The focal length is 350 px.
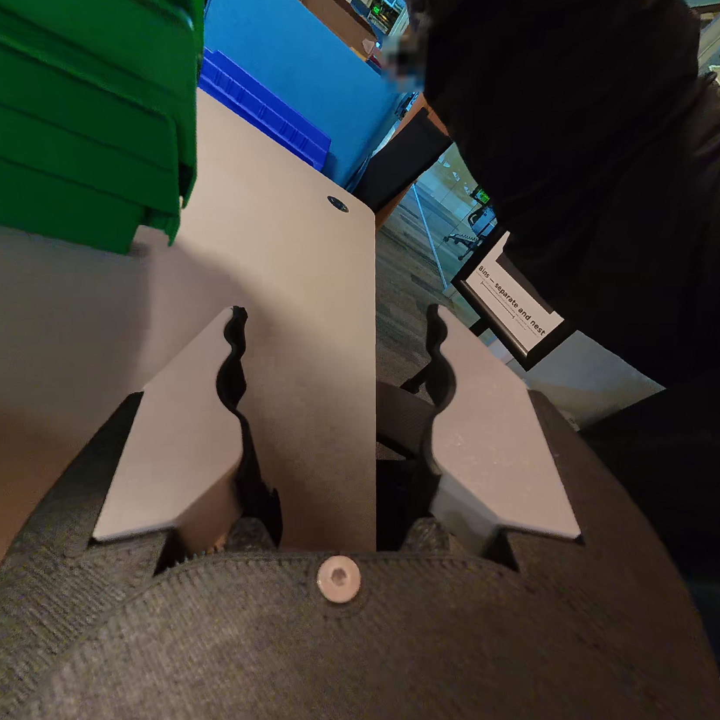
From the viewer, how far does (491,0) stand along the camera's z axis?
0.170 meters

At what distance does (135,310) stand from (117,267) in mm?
33

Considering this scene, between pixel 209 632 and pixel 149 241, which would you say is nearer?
pixel 209 632

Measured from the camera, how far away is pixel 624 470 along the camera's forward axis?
0.250 meters

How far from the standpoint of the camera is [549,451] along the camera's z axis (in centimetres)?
7.7

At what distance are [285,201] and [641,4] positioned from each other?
1.001 ft

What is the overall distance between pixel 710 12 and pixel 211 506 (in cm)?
444.6

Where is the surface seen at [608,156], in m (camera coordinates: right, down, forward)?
(0.152, -0.127, 0.220)

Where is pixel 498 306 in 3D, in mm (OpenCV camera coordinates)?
(259, -106, 682)

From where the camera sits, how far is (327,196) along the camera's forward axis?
1.541 feet

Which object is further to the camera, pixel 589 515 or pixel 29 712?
pixel 589 515

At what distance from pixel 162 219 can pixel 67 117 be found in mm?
60

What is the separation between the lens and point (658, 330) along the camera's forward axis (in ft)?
0.842

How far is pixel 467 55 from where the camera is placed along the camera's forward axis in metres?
0.193

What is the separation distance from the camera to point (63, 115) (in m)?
0.126

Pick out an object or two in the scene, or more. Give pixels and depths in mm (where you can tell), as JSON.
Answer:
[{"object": "blue bin", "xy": [264, 109]}, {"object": "framed sign", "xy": [513, 309], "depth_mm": 657}, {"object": "table", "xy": [282, 263], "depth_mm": 298}]

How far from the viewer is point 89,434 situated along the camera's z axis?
5.32 inches

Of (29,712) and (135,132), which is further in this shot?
(135,132)
